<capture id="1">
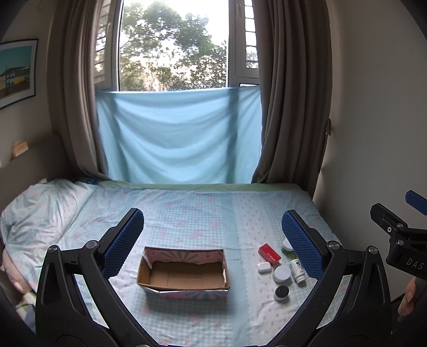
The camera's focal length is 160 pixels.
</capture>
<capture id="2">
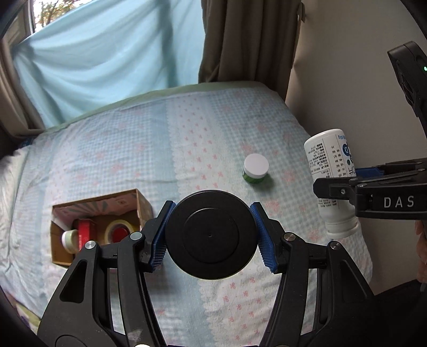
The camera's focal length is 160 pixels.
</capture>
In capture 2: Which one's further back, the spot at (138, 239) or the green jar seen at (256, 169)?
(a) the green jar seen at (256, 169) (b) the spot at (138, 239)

(a)

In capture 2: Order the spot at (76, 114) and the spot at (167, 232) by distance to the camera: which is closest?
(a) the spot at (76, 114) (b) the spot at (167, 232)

(b)

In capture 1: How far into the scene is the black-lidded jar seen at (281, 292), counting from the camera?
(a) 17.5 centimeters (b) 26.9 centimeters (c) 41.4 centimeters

(c)

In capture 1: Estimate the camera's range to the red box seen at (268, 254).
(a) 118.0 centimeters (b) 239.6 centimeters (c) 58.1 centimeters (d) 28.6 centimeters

(c)

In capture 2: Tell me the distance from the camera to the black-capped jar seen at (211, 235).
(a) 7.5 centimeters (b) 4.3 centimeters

(a)

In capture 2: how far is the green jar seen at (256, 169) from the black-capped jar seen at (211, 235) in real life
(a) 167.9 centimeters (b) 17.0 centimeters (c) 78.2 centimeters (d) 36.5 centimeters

(d)

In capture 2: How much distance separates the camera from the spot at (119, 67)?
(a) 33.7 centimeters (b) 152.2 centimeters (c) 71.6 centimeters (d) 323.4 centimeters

(c)

